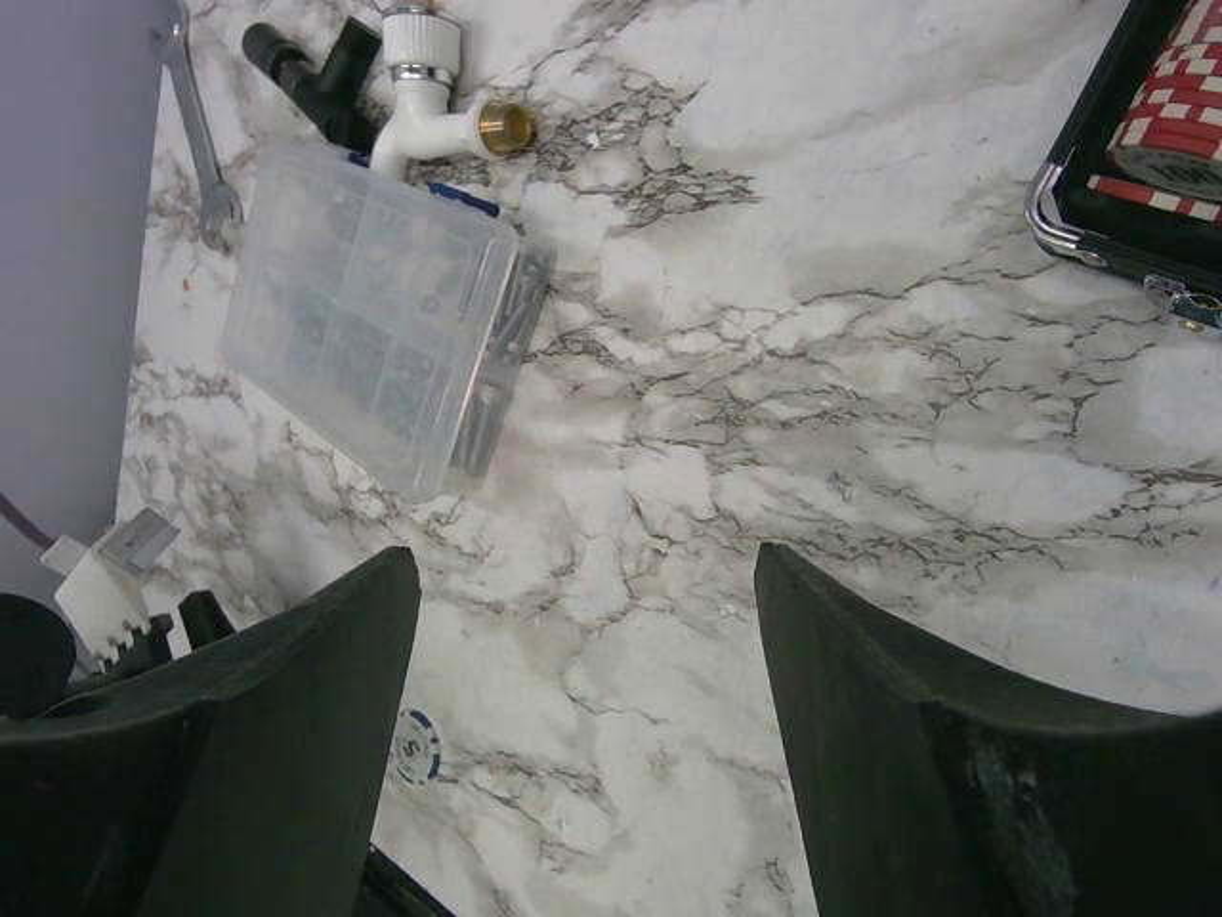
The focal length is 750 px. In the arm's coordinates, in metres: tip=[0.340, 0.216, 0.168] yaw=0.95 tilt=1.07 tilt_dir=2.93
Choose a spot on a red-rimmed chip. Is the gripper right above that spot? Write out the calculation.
Red-rimmed chip: at (1121, 190)
Spot straight below the gripper: (847, 534)
Offset right in the picture ≈ 0.090 m
Offset up in the picture ≈ 0.088 m
Picture right, in the arm's axes = (cos(yaw), sin(yaw)) = (cos(0.95), sin(0.95)) = (0.582, 0.813)
Picture up, in the arm's axes = (-sin(yaw), cos(yaw)) = (-0.813, 0.582)
Move = offset right * picture right + offset up * picture up = 0.090 * (0.582, 0.813) + 0.088 * (-0.813, 0.582) = (-0.019, 0.124) m
New position = tip + move = (0.340, 0.216) + (-0.019, 0.124) = (0.321, 0.340) m
Distance to move = sqrt((-0.019)^2 + 0.124^2) = 0.125 m
Lined up (within 0.02 m)? 0.125 >= 0.02, so no
